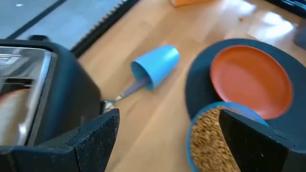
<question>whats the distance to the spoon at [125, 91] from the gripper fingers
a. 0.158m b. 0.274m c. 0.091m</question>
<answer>b</answer>
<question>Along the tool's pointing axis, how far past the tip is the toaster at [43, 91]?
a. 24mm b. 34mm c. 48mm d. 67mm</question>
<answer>d</answer>
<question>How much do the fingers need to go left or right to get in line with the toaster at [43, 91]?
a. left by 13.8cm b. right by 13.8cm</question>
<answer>a</answer>
